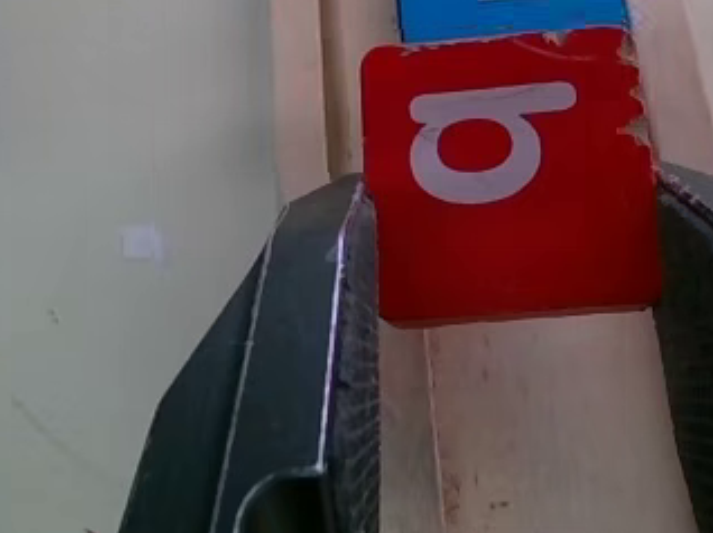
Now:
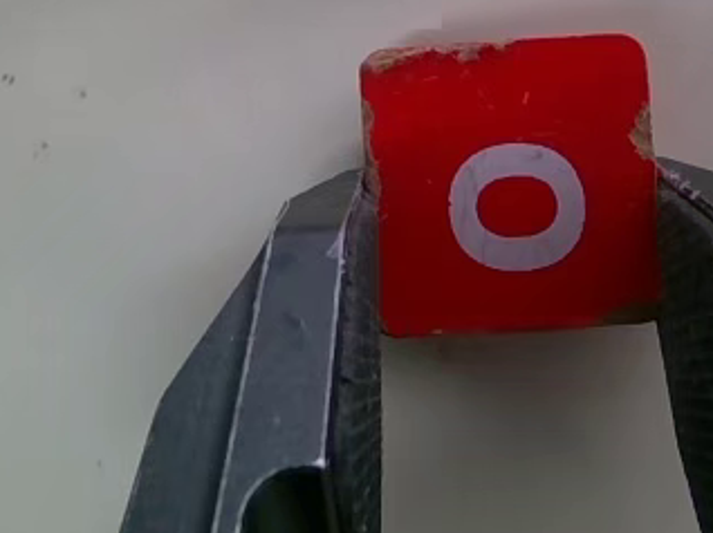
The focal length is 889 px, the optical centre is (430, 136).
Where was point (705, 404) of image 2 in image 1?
on the gripper
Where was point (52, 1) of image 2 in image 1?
out of view
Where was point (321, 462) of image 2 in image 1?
on the gripper
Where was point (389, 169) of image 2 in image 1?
moved
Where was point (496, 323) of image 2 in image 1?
moved
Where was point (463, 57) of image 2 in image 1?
moved
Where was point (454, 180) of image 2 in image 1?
moved
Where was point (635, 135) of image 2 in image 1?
moved
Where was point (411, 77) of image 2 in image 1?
moved
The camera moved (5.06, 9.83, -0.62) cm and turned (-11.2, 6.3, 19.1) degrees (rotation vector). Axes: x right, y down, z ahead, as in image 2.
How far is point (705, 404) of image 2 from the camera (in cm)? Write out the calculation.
Match in image 1: it moves with the camera, so can't triangulate
Depth by eye: about 7.7 cm
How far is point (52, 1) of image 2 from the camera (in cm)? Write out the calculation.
Match in image 1: out of view, so can't triangulate
Depth by eye: about 11.3 cm
